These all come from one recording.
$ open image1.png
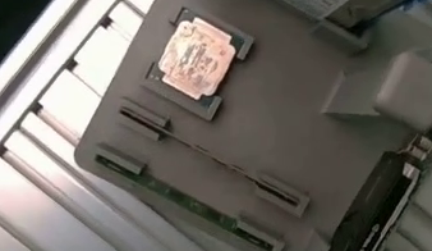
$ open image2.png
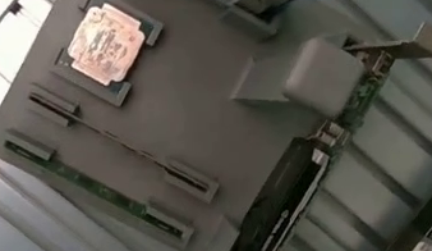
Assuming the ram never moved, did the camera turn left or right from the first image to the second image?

right

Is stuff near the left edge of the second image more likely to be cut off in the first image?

no

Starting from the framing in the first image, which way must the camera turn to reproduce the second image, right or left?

right

